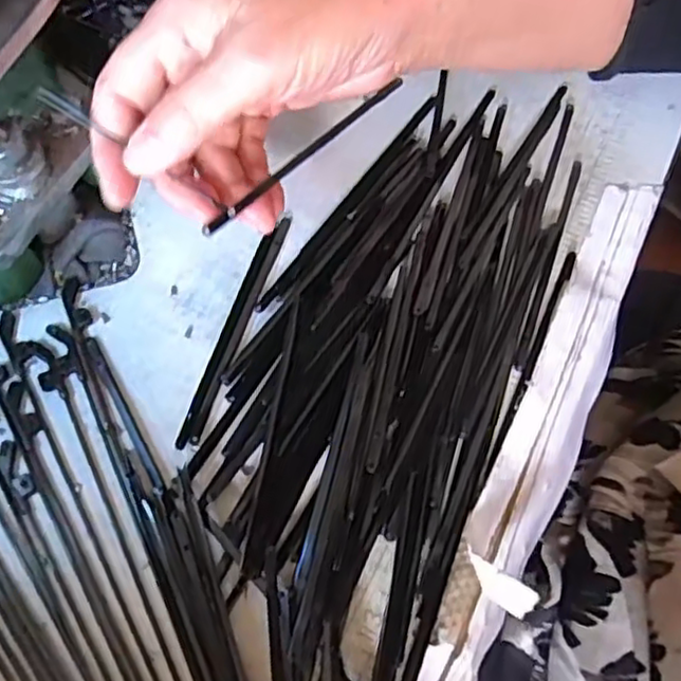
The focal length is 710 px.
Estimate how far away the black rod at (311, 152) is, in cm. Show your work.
Endpoints: (205, 233), (402, 79)
Actual span ≈ 9.3 cm
Span in pixels = √((402 - 205)² + (233 - 79)²) = 250 px
Distance from the camera = focal length × actual span / span in pixels = 710 × 9.3 / 250 = 26.4 cm
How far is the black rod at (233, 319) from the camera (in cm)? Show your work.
Endpoints: (282, 218), (182, 449)
Actual span ≈ 10.0 cm
Span in pixels = √((282 - 182)² + (449 - 218)²) = 252 px
Distance from the camera = focal length × actual span / span in pixels = 710 × 10.0 / 252 = 28.2 cm
